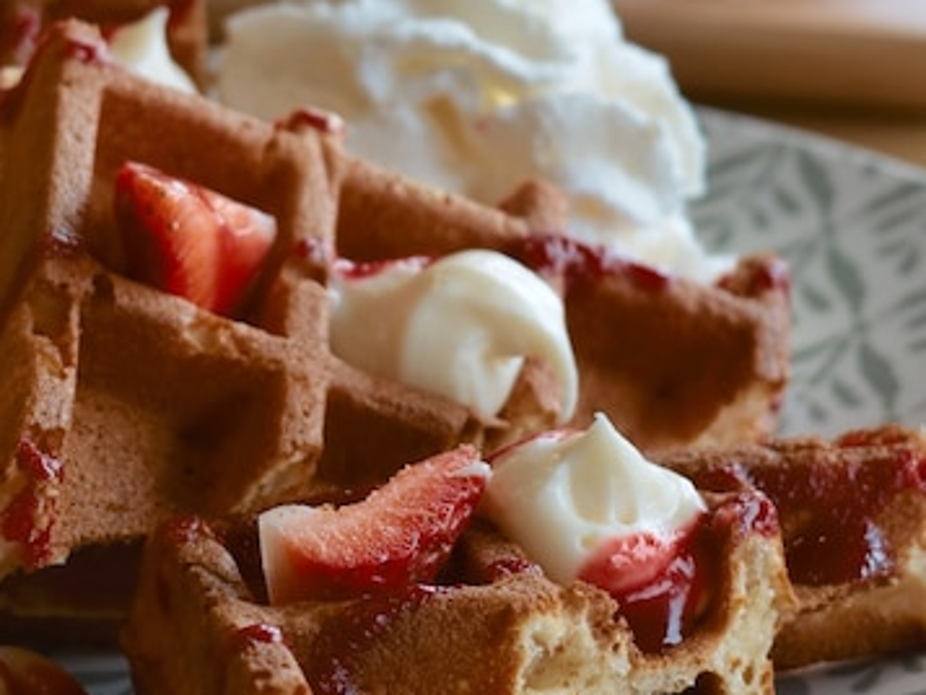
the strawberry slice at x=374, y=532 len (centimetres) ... 2.9
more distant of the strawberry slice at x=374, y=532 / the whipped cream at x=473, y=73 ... whipped cream
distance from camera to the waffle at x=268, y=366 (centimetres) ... 48.6
